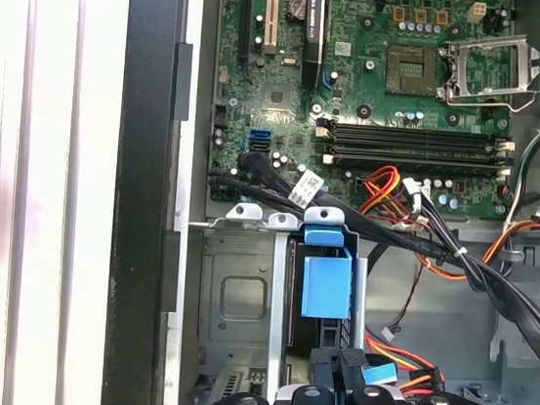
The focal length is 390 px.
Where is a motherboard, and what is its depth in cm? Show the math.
Location: (335, 67)
Edges: (216, 97), (497, 99)
Apparent span = sqrt((497 - 216)^2 + (99 - 97)^2) = 281 px
True span: about 22.6 cm
Depth = focal length * true span / apparent span = 390 * 22.6 / 281 = 31.4 cm
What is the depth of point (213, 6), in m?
0.291
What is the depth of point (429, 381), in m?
0.195
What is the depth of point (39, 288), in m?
0.310
